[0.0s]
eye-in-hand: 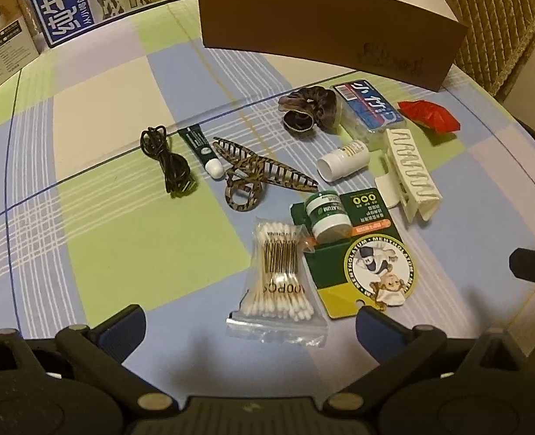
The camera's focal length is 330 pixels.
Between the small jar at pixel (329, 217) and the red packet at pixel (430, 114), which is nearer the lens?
the small jar

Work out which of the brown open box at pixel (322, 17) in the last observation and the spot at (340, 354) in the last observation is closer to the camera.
the spot at (340, 354) in the last observation

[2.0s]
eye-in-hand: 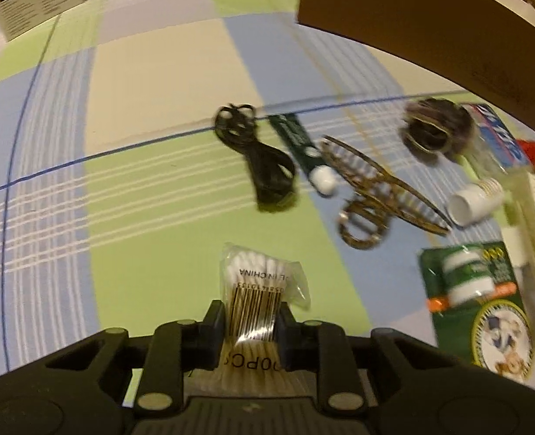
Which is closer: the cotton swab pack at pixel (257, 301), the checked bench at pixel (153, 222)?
the cotton swab pack

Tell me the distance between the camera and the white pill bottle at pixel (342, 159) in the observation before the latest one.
around 294 millimetres

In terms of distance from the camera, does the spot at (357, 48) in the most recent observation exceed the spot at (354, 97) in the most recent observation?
yes

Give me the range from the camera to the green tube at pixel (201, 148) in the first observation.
around 316 millimetres

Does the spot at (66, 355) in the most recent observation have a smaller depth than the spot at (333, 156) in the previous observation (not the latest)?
yes

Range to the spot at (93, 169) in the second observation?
around 216 millimetres

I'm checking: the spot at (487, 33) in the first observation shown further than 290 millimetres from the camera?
yes

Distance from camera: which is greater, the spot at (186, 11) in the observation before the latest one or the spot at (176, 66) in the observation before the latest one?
the spot at (186, 11) in the observation before the latest one

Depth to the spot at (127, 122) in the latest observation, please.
around 240 millimetres

